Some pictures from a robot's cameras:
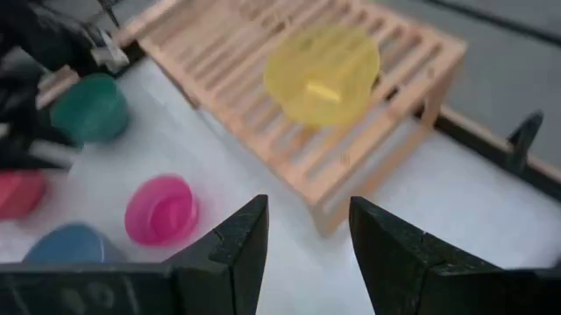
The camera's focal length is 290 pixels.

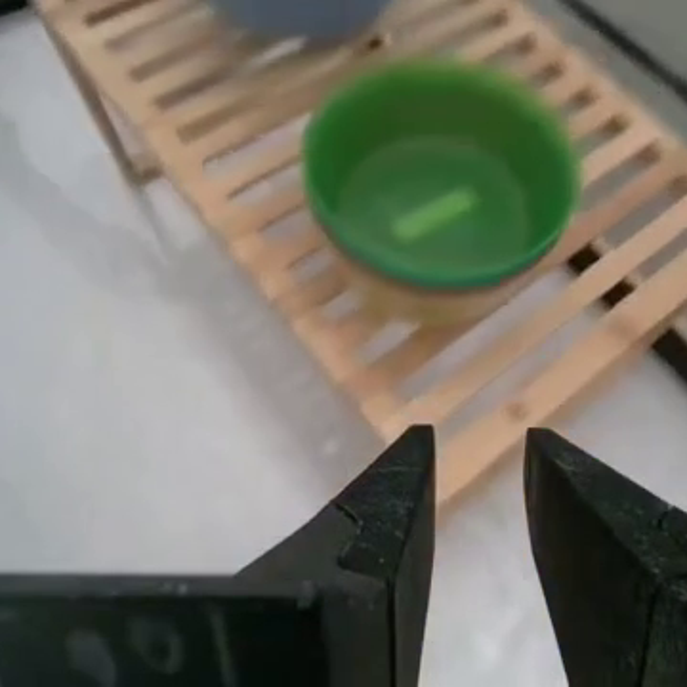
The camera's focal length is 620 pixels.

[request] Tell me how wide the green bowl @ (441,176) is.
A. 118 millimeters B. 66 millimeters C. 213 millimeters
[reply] A
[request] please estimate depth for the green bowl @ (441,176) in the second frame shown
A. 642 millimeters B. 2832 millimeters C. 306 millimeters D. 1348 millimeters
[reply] C
